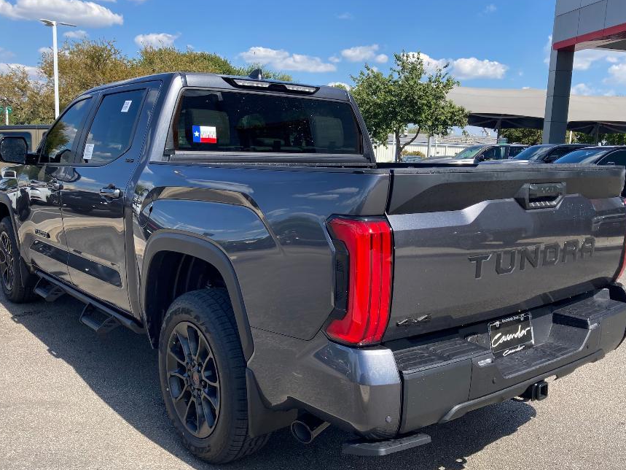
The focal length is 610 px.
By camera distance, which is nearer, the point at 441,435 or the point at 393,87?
the point at 441,435

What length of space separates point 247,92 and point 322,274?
2.17 meters

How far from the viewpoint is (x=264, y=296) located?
2.48 metres

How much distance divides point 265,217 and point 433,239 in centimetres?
69

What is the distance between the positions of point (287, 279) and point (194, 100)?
5.98 feet

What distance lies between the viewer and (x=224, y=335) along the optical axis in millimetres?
2736

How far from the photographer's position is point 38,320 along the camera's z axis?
542 cm

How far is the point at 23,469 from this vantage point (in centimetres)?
296

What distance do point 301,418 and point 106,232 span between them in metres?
1.89

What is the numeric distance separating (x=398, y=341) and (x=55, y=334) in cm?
367

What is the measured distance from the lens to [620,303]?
3154mm

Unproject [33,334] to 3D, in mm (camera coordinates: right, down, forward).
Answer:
(-2282, 814, 5023)

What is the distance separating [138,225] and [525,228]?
6.67ft

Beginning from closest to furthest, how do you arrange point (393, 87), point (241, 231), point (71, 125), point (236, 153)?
point (241, 231)
point (236, 153)
point (71, 125)
point (393, 87)

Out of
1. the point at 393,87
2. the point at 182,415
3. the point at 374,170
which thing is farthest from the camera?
the point at 393,87

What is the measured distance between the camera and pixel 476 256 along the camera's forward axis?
240cm

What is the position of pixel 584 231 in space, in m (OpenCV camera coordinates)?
(1.29, -0.02, 2.86)

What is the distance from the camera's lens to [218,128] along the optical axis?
152 inches

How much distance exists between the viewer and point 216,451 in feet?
9.39

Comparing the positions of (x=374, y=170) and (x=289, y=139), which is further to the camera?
(x=289, y=139)

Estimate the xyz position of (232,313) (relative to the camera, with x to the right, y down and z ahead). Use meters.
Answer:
(-0.37, 0.36, 2.82)

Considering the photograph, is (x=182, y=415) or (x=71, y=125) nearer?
(x=182, y=415)

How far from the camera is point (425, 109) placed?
30.8 m
